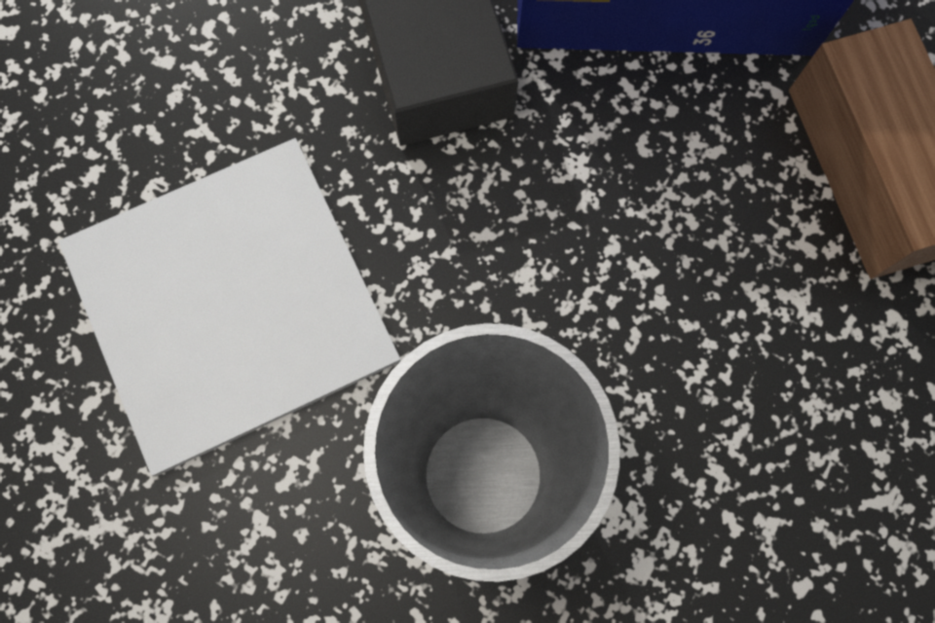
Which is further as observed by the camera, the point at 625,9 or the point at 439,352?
the point at 625,9

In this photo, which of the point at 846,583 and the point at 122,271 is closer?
the point at 846,583

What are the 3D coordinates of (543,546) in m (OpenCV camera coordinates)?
(0.022, 0.067, 0.263)

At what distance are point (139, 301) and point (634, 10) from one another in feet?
0.74

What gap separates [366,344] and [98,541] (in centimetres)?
12.4

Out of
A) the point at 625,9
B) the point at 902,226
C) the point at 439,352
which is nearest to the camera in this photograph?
the point at 439,352

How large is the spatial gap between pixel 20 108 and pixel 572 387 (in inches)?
10.66

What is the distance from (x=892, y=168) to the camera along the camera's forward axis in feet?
1.14

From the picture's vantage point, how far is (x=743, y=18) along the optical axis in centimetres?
37.2

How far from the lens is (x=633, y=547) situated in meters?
0.35

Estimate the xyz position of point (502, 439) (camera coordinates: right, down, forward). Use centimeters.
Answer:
(1.3, 4.9, 35.4)

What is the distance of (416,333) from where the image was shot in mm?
368

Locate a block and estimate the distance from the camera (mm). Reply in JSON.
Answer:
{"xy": [876, 140], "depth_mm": 349}

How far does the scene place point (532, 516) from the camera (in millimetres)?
330

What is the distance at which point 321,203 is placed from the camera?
376 millimetres

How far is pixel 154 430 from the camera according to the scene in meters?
0.35

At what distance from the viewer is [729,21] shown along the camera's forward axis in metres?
0.37

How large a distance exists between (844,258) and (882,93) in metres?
0.07
